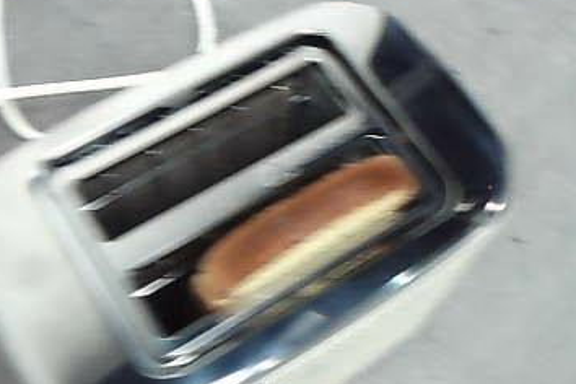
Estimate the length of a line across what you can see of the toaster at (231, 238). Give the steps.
True span ≈ 25.1 cm
Edges: (3, 353), (481, 114)
Span in the image = √((481 - 3)² + (353 - 114)²) = 534 px
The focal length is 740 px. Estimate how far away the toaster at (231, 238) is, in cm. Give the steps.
Depth = focal length · true span / span in the image = 740 · 25.1 / 534 = 34.8 cm
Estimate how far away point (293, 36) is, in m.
0.384
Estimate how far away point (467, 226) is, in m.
0.346
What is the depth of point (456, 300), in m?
0.519
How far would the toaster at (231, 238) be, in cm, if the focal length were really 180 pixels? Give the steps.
Depth = focal length · true span / span in the image = 180 · 25.1 / 534 = 8.5 cm
